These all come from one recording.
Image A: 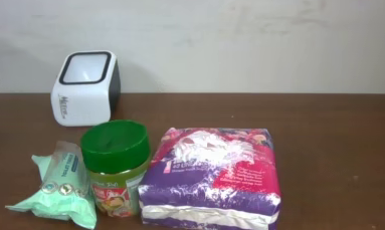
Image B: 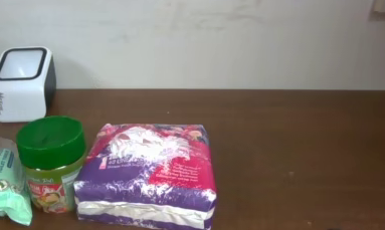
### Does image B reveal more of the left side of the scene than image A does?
no

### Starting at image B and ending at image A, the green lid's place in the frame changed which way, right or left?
right

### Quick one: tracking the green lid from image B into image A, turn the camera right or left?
right

